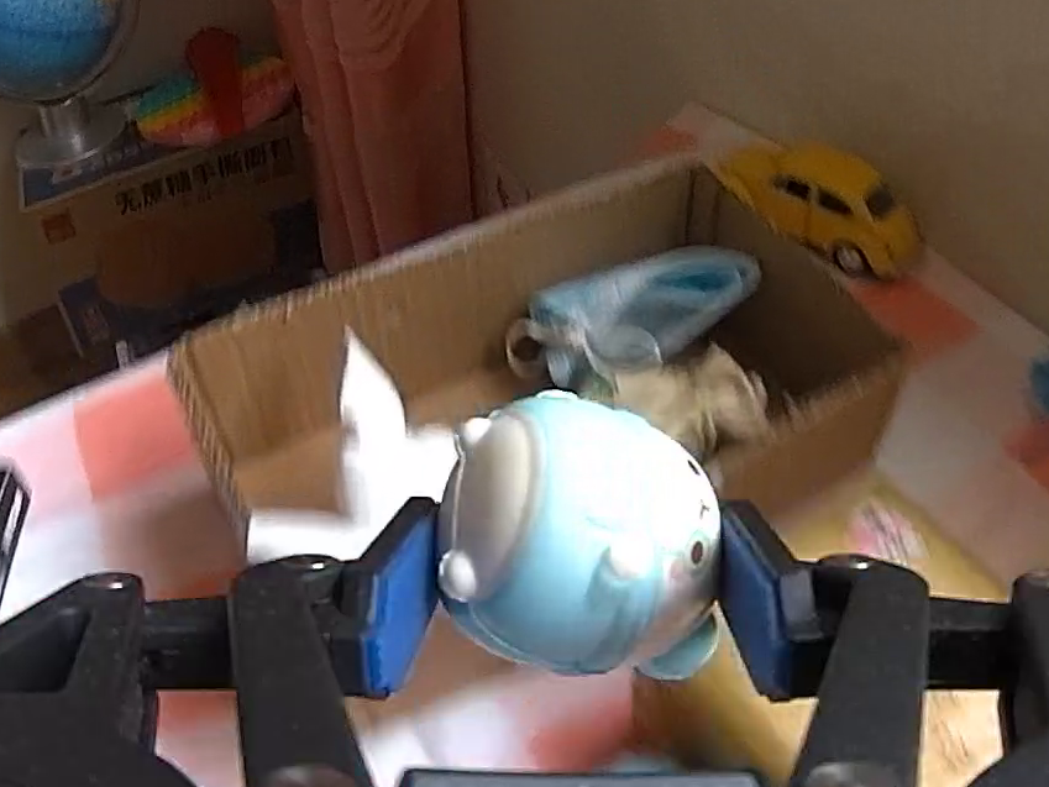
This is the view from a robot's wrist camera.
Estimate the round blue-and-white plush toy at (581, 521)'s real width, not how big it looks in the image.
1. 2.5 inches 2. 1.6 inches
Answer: 2
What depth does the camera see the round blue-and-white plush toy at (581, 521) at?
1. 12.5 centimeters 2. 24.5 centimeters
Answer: 1
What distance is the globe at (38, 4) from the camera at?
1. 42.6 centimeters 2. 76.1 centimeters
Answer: 2
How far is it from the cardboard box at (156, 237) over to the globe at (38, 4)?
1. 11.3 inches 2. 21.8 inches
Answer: 1
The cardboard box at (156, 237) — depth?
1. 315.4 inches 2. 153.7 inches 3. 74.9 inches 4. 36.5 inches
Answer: 4
